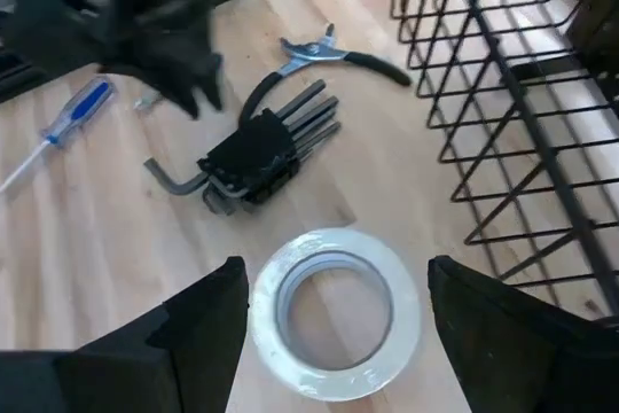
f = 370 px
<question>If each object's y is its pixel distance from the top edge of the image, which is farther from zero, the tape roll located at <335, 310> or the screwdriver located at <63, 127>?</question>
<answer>the tape roll</answer>
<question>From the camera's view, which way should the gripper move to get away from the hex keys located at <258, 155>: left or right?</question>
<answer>right</answer>
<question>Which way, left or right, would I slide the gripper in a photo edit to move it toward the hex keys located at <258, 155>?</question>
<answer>left</answer>
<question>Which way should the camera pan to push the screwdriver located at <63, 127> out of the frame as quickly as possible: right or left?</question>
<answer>right</answer>
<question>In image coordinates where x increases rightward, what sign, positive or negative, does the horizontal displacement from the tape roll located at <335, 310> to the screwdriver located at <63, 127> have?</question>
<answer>negative</answer>
